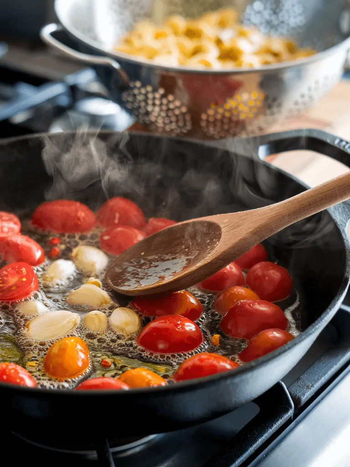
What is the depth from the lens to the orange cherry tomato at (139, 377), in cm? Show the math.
Edges: (119, 380), (160, 376)
Actual size across the line of sight ≈ 1.9 cm
Size in pixels = √((160 - 119)² + (380 - 376)²) = 41 px
Focal length ≈ 1000 px
Distance = focal length × actual size / size in pixels = 1000 × 1.9 / 41 = 46.3 cm
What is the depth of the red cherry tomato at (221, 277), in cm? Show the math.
Edges: (199, 288), (237, 264)
Actual size across the line of sight ≈ 2.4 cm
Size in pixels = √((237 - 199)² + (288 - 264)²) = 45 px
Distance = focal length × actual size / size in pixels = 1000 × 2.4 / 45 = 53.3 cm
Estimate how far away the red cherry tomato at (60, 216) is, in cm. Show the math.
Edges: (31, 218), (96, 217)
Actual size across the line of sight ≈ 3.9 cm
Size in pixels = √((96 - 31)² + (218 - 217)²) = 65 px
Distance = focal length × actual size / size in pixels = 1000 × 3.9 / 65 = 60.0 cm
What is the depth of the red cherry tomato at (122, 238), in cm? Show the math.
Edges: (102, 250), (135, 228)
Actual size across the line of sight ≈ 2.3 cm
Size in pixels = √((135 - 102)² + (250 - 228)²) = 40 px
Distance = focal length × actual size / size in pixels = 1000 × 2.3 / 40 = 57.5 cm
